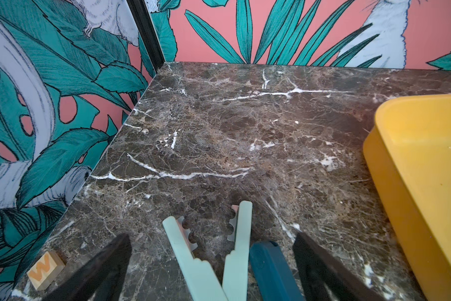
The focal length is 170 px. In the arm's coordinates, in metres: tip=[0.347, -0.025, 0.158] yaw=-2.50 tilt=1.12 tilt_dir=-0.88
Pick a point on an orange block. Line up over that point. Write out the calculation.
Orange block: at (43, 272)
Going straight down, the gripper lands at: (222, 264)
Offset right in the image ≈ -0.231 m
Offset up in the image ≈ -0.006 m
Image right, in the arm's axes = (cos(yaw), sin(yaw)) = (cos(-2.50), sin(-2.50)) = (-0.801, -0.598)
Image up, in the arm's axes = (-sin(yaw), cos(yaw)) = (0.598, -0.801)
Move = offset right × image right + offset up × image up = -0.231 × (-0.801, -0.598) + (-0.006) × (0.598, -0.801) = (0.181, 0.143) m
Target = tip + move = (0.347, -0.025) + (0.181, 0.143) = (0.528, 0.118) m
Length of the move = √(0.181² + 0.143²) = 0.231 m
Lined up before moving (within 0.02 m)? 0.231 ≥ 0.02, so no
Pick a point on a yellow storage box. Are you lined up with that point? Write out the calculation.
Yellow storage box: at (409, 144)
Going straight down, the gripper lands at: (222, 264)
Offset right in the image ≈ 0.285 m
Offset up in the image ≈ 0.134 m
Image right, in the arm's axes = (cos(yaw), sin(yaw)) = (cos(-2.50), sin(-2.50)) = (-0.801, -0.598)
Image up, in the arm's axes = (-sin(yaw), cos(yaw)) = (0.598, -0.801)
Move = offset right × image right + offset up × image up = 0.285 × (-0.801, -0.598) + 0.134 × (0.598, -0.801) = (-0.148, -0.278) m
Target = tip + move = (0.347, -0.025) + (-0.148, -0.278) = (0.199, -0.303) m
Length of the move = √((-0.148)² + (-0.278)²) = 0.315 m
Lined up (within 0.02 m)? 0.315 ≥ 0.02, so no
